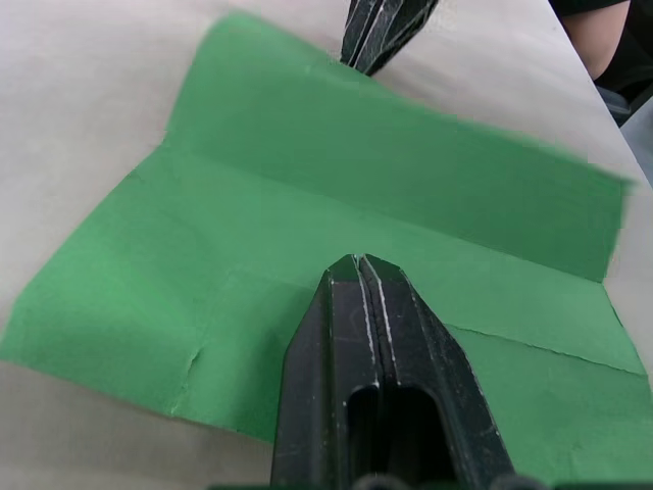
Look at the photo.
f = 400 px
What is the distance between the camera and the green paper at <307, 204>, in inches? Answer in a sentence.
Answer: Its depth is about 4.5in.
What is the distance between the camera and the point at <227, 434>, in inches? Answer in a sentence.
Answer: Its depth is about 3.0in.
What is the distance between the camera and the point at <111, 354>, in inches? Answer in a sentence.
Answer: Its depth is about 3.0in.
